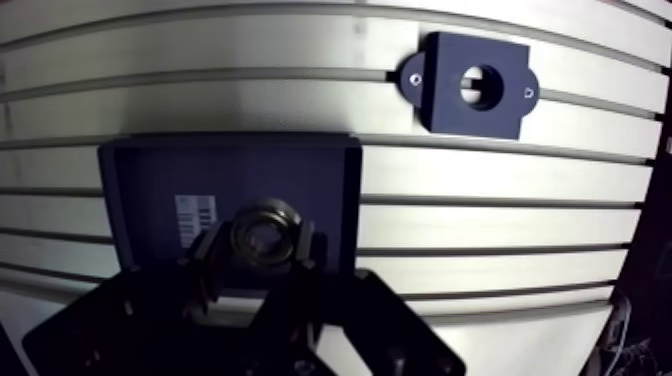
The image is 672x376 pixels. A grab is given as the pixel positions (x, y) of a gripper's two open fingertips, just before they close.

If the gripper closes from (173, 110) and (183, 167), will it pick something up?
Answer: Yes

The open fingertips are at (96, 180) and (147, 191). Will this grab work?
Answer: Yes

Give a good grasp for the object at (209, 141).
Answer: [[222, 122], [223, 155]]

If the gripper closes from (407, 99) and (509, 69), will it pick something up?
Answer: No

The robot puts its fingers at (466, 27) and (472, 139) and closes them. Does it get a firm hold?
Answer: Yes

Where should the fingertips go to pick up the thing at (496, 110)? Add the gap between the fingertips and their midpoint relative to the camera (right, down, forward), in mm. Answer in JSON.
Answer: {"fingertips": [[455, 139], [463, 26]], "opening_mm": 90, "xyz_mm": [98, -88, 273]}

